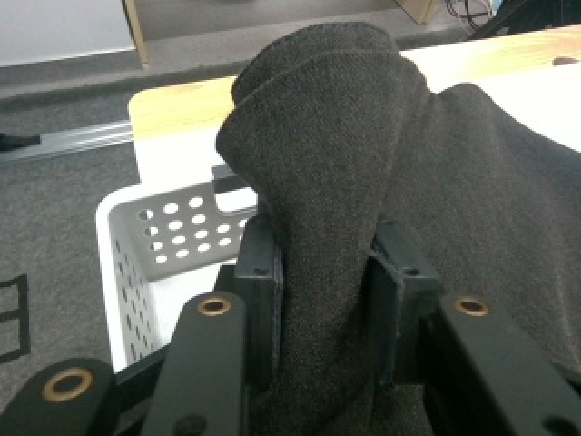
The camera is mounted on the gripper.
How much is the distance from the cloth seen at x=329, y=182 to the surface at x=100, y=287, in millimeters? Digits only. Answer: 1007
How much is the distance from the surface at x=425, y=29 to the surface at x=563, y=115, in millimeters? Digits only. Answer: 1452
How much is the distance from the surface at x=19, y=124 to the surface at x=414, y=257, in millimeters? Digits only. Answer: 1472
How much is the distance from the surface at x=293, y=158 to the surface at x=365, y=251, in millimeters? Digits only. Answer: 26
